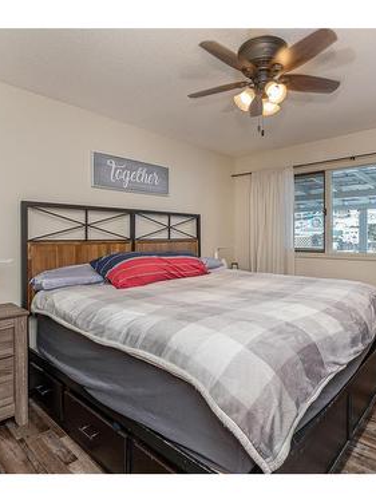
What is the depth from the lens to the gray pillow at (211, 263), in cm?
344.7
